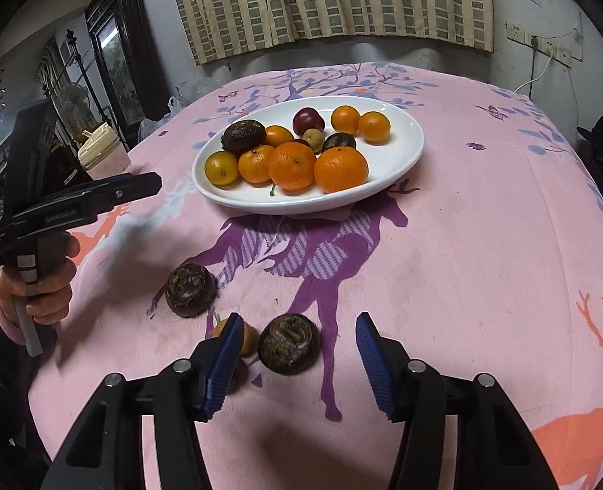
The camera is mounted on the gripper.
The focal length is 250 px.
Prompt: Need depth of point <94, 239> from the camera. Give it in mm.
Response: That's 276 millimeters.

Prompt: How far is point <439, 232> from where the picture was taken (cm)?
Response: Close to 17.3 centimeters.

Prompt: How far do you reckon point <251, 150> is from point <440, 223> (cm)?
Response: Around 18.3 centimeters.

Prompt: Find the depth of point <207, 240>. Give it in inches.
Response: About 8.7 inches.

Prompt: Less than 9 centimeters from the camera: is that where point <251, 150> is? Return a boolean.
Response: False

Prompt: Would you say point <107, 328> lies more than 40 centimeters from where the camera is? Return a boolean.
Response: False

